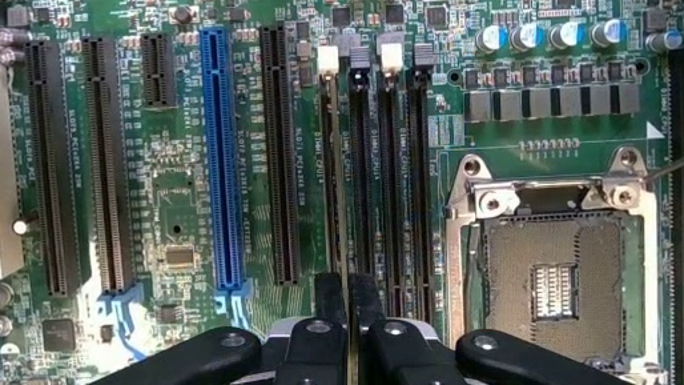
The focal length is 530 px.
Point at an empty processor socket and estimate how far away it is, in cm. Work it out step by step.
Pixel: (558, 277)
Edges: (487, 287), (620, 287)
Apparent span = 620 - 487 = 133 px
True span ≈ 4.9 cm
Distance from the camera = focal length × true span / apparent span = 530 × 4.9 / 133 = 19.5 cm
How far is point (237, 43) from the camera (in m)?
0.188
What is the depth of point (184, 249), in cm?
19.4
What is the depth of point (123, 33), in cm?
18.9
